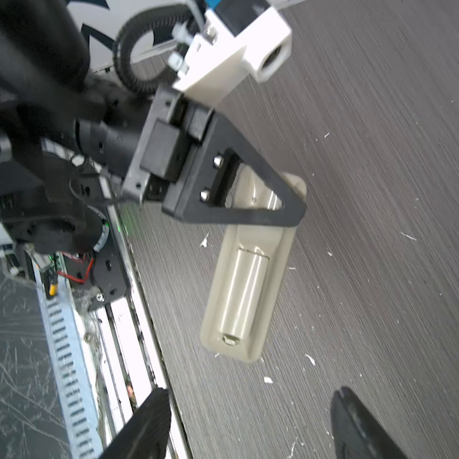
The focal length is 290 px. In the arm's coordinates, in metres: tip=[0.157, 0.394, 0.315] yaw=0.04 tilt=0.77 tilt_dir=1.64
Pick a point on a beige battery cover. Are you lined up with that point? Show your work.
Beige battery cover: pixel (255, 250)
Going straight down, the gripper lands at: (254, 363)
Gap right in the image ≈ 0.002 m
Gap up in the image ≈ 0.070 m
Image right, in the arm's axes = (cos(yaw), sin(yaw)) = (cos(0.04), sin(0.04)) = (0.999, 0.040)
Image up, in the arm's axes = (-sin(yaw), cos(yaw)) = (-0.040, 0.999)
Move = gap right * image right + gap up * image up = 0.002 * (0.999, 0.040) + 0.070 * (-0.040, 0.999) = (-0.001, 0.070) m
New position = tip + move = (0.157, 0.394) + (-0.001, 0.070) = (0.156, 0.464) m
Distance to move = sqrt((-0.001)^2 + 0.070^2) = 0.070 m
Lined up (within 0.02 m)? 0.070 >= 0.02, so no
